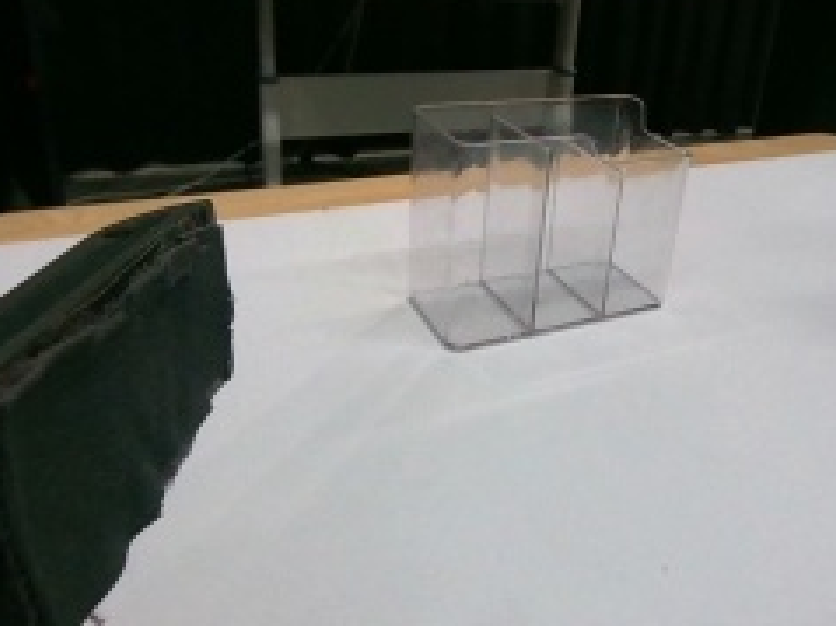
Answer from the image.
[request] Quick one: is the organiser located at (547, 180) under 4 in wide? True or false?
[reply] False
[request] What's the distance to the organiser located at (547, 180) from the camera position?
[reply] Approximately 33.9 cm.
